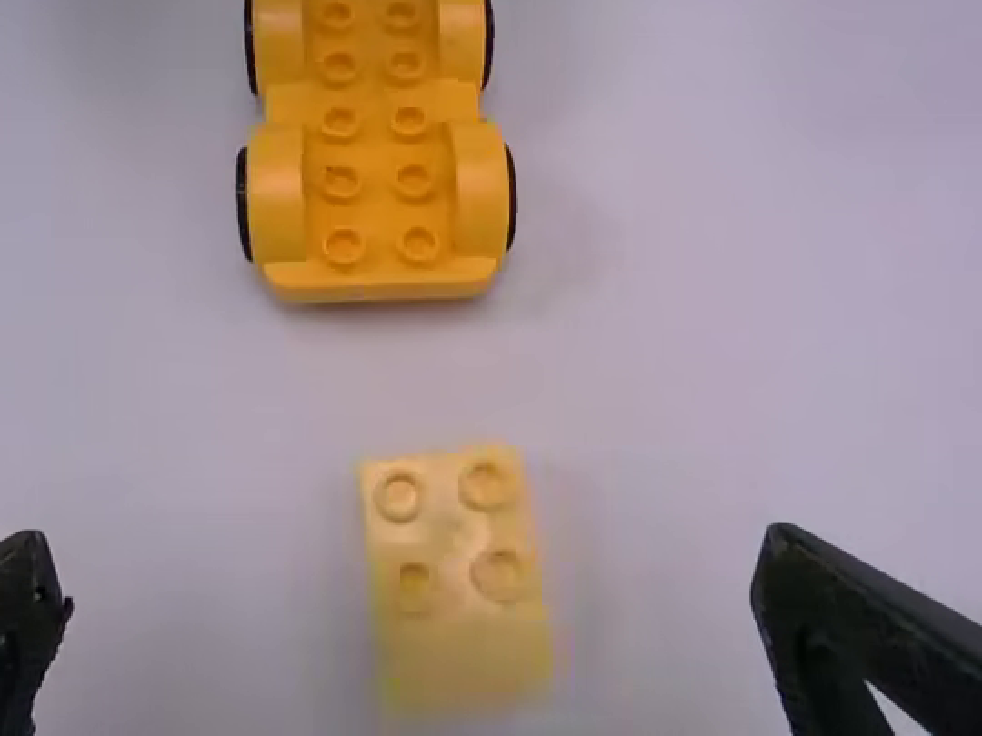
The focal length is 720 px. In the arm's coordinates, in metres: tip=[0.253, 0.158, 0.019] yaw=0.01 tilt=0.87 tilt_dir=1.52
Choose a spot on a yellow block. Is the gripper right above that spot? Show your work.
Yellow block: pixel (459, 593)
Where the gripper would land: (393, 583)
Error right in the picture ≈ 0.012 m
Error up in the picture ≈ -0.002 m
Picture right, in the arm's axes = (cos(yaw), sin(yaw)) = (cos(0.01), sin(0.01)) = (1.000, 0.010)
Picture up, in the arm's axes = (-sin(yaw), cos(yaw)) = (-0.010, 1.000)
Move = error right × picture right + error up × picture up = 0.012 × (1.000, 0.010) + (-0.002) × (-0.010, 1.000) = (0.012, -0.002) m
Target = tip + move = (0.253, 0.158) + (0.012, -0.002) = (0.265, 0.156) m
Length of the move = √(0.012² + (-0.002)²) = 0.012 m
Lined up (within 0.02 m)? 0.012 < 0.02, so yes
